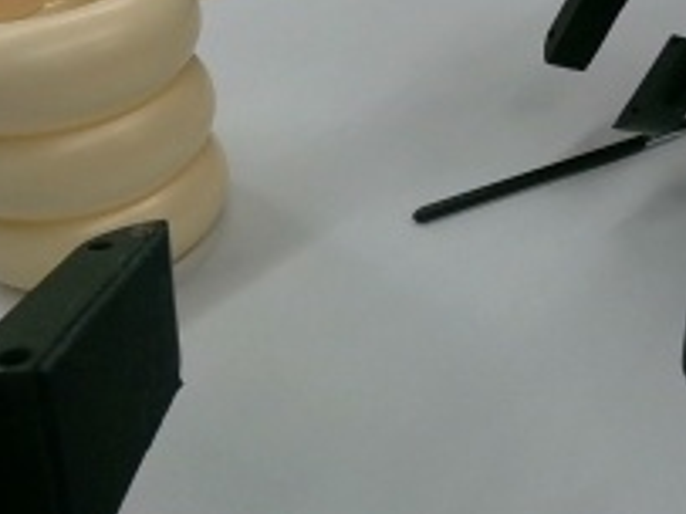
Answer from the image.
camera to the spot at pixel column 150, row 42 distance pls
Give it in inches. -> 8.8 inches
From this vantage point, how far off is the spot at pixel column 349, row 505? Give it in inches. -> 7.8 inches
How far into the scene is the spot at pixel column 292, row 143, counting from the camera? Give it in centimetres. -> 33.9 centimetres
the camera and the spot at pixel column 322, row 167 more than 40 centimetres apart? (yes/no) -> no
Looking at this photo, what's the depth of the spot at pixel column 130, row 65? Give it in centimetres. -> 22.1 centimetres
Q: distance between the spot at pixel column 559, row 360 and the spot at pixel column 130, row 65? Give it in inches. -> 6.3 inches
